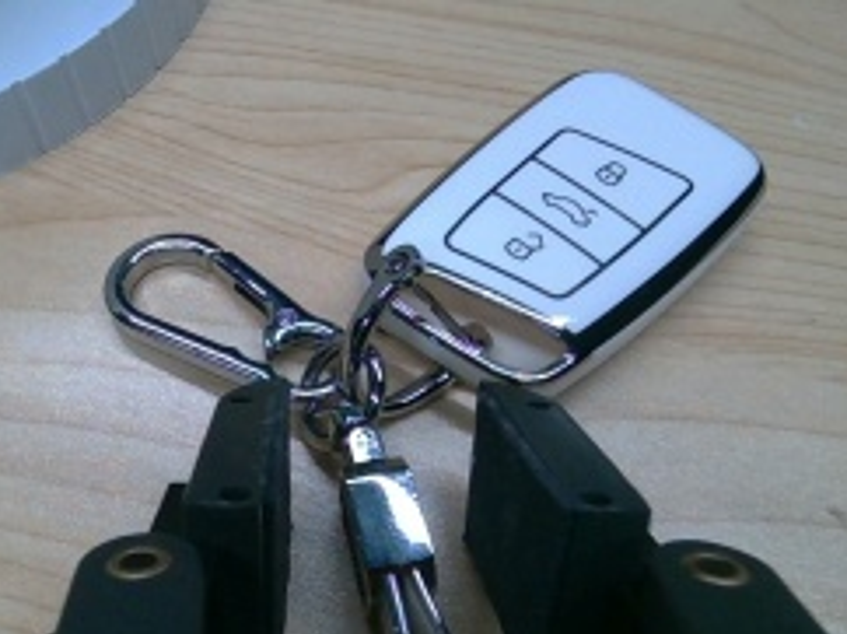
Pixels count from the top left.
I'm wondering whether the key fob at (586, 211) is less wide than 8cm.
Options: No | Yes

Yes

